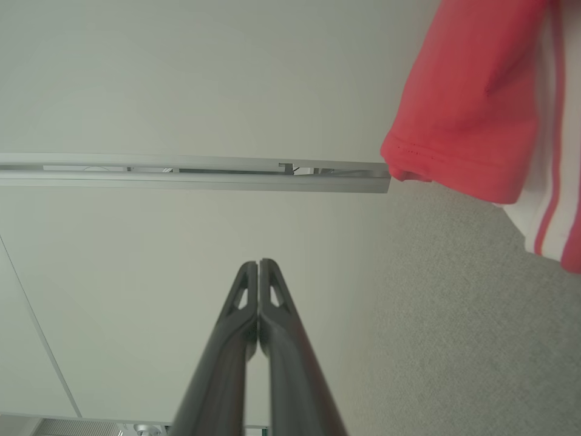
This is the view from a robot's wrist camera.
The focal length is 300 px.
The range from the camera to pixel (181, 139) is 69.8 centimeters.
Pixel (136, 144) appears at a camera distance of 69.7 centimeters.
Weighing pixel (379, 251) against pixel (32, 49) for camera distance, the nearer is pixel (379, 251).
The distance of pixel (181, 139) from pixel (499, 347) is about 69.0 centimeters.
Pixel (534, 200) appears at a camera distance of 15.7 centimeters.
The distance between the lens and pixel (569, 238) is 13.9 centimeters.
